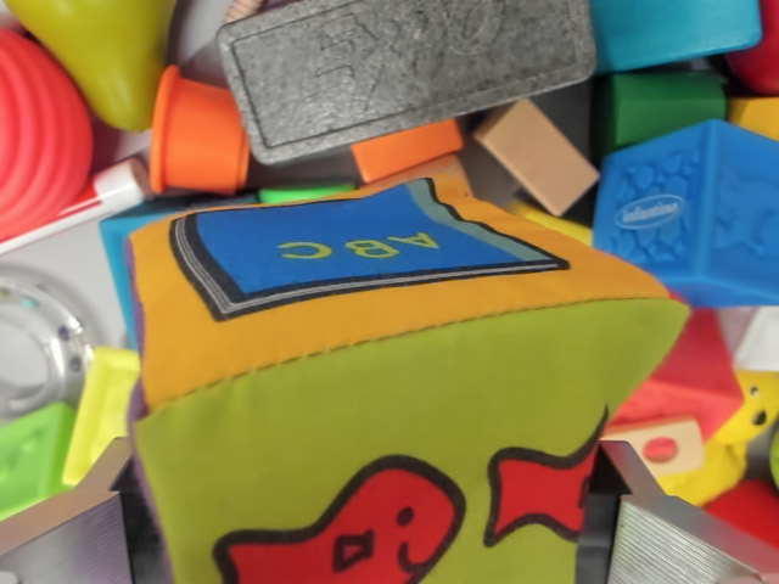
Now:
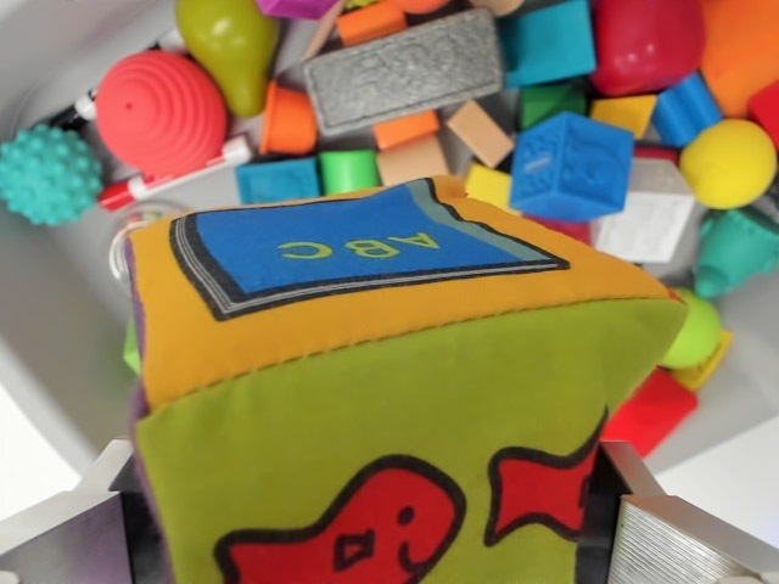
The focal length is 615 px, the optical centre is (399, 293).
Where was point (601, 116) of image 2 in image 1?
[756, 124]
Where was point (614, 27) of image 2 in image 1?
out of view
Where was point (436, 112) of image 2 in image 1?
[462, 121]
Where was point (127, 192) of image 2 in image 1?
out of view
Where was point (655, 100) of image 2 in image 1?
out of view
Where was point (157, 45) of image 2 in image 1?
out of view
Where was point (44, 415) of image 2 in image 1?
out of view
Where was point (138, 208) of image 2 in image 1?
out of view
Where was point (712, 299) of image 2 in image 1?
out of view
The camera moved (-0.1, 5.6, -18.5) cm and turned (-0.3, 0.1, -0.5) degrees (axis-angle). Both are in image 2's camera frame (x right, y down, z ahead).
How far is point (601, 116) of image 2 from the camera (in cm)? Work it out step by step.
In image 1: (756, 124)
Lens distortion: small
Corrected for the turn = (756, 124) rotated by (0.3, -0.1, 0.5) degrees = (757, 124)
Shift in x = 757 - 601 = 156 px
Pixels from centre = 757 - 399 = 358 px
Depth = (focal length · move right - pixels from centre · move ahead) / shift = (615 · (-0.1) - 358 · (-18.5)) / 156 = (-61.5 - (-6623)) / 156 = 6561.5 / 156 = 42.1 cm
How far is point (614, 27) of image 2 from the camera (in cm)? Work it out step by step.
In image 1: out of view, so can't triangulate
Depth ≈ 39.1 cm
